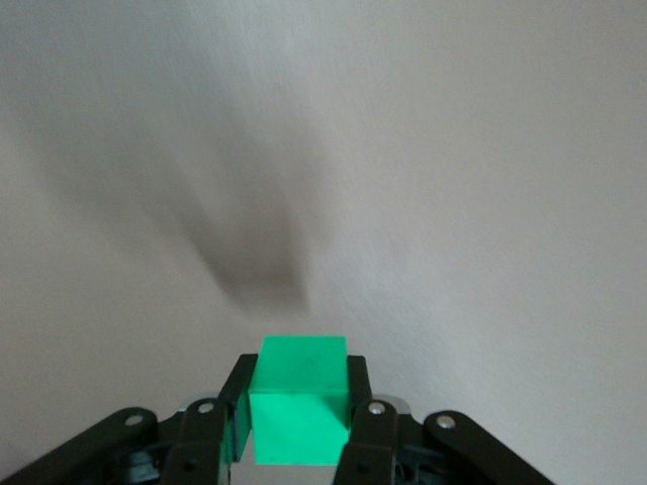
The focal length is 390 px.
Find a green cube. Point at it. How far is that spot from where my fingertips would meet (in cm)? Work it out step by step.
Where the fingertips would meet: pixel (302, 394), depth ~ 16.4 cm
Green cube: pixel (299, 381), depth ~ 13.3 cm
Forward = object depth - fingertip depth = 13.3 - 16.4 = -3.1 cm
Right of the fingertips ~ 0.1 cm
Down from the fingertips ~ -1.6 cm
Distance = sqrt(forward**2 + right**2 + down**2) = sqrt((-3.1)**2 + 0.1**2 + (-1.6)**2) = 3.5 cm
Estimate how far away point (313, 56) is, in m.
0.182
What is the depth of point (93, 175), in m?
0.190
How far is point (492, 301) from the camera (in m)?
0.222
